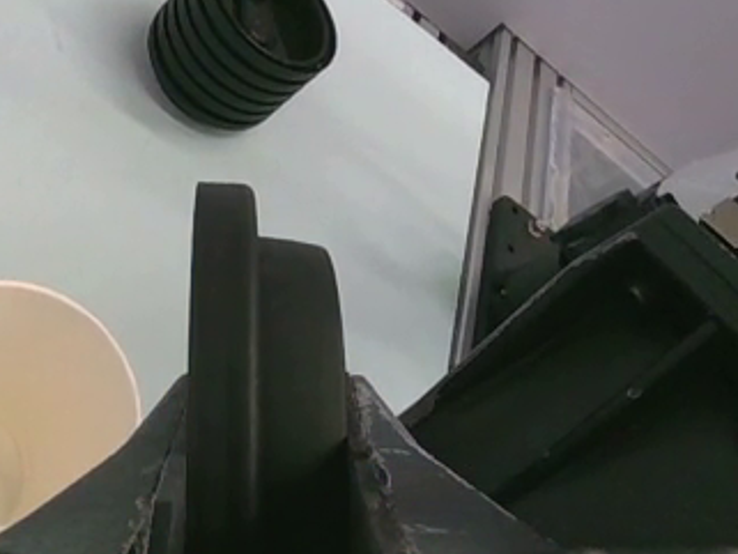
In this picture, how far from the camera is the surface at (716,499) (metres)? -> 0.15 m or so.
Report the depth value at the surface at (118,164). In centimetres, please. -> It's 47 cm away.
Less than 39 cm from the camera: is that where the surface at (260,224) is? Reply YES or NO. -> NO.
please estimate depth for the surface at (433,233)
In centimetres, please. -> The depth is 63 cm.
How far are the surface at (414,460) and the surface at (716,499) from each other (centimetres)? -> About 7 cm, straight-line.
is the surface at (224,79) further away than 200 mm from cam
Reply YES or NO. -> YES.
